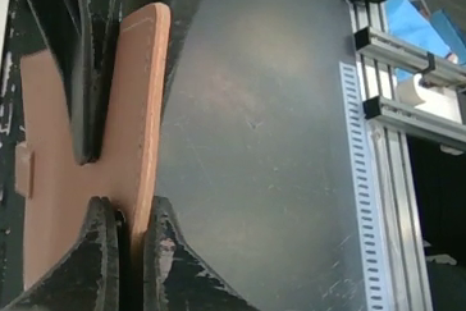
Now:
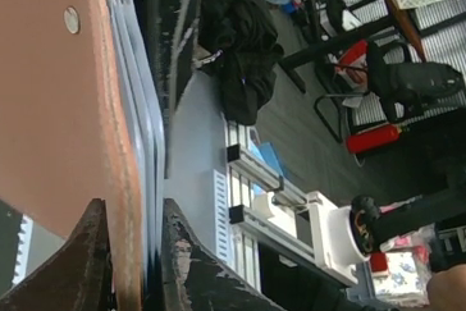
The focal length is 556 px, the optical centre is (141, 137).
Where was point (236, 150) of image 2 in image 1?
[365, 34]
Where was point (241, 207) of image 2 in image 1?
[377, 99]
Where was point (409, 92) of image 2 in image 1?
out of view
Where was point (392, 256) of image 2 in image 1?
out of view
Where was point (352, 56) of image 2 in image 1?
out of view
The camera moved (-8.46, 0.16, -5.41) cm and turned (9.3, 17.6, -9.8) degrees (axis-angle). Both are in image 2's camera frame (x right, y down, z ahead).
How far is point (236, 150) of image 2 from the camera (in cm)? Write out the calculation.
In image 1: (365, 34)
Lens distortion: small
Without the rotation = (365, 34) rotated by (-9.3, -17.6, 9.8) degrees = (188, 152)
Shift in x = 188 - 236 = -48 px
Pixels from centre = 188 - 141 = 47 px
Depth = (focal length × move right - pixels from centre × move ahead) / shift = (556 × (-8.46) - 47 × (-5.41)) / (-48) = (-4703.76 - (-254.27)) / (-48) = -4449.49 / (-48) = 92.7 cm
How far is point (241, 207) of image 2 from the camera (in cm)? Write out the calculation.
In image 1: (377, 99)
Lens distortion: small
Without the rotation = (377, 99) rotated by (-9.3, -17.6, 9.8) degrees = (190, 213)
Shift in x = 190 - 241 = -51 px
Pixels from centre = 190 - 141 = 49 px
Depth = (focal length × move right - pixels from centre × move ahead) / shift = (556 × (-8.46) - 49 × (-5.41)) / (-51) = (-4703.76 - (-265.09)) / (-51) = -4438.67 / (-51) = 87.0 cm
